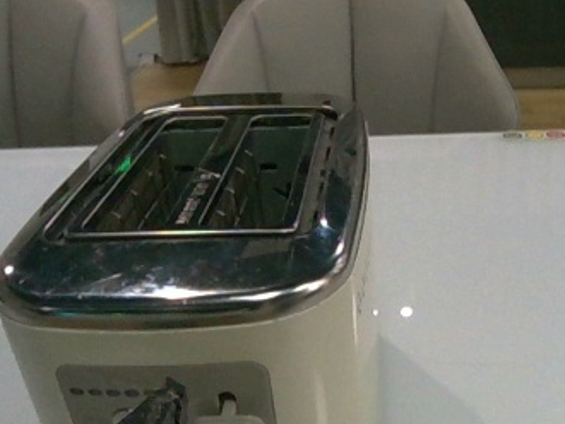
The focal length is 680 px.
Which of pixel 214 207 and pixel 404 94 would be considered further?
pixel 404 94

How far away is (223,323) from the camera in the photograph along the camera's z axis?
0.839 feet

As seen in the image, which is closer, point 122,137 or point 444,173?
point 122,137

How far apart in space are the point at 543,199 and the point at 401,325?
26.6cm

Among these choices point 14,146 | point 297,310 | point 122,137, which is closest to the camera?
point 297,310

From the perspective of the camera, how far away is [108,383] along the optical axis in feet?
0.90

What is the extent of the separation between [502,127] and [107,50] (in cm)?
59.1

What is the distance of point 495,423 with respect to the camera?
429mm

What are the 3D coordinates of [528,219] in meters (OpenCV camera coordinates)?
(0.245, 0.007, 0.656)

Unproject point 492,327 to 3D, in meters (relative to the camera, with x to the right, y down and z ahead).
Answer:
(0.164, 0.091, 0.516)

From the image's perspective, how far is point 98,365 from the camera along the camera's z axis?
0.27 m

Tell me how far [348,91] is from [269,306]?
33.26 inches

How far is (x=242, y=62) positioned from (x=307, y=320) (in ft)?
2.61

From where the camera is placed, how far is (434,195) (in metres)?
0.72

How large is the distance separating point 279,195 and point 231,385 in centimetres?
20.0

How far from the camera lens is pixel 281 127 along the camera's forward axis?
0.43 metres

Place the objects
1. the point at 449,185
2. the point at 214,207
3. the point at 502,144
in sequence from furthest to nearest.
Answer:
the point at 502,144
the point at 449,185
the point at 214,207

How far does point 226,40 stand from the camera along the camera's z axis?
101.7cm

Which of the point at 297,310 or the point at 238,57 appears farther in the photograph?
the point at 238,57

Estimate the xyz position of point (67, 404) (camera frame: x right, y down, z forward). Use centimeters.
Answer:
(-8.6, 7.8, 28.6)

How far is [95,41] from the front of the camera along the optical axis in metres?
1.06

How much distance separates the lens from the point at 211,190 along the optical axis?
13.59 inches

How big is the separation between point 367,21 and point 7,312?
865 mm
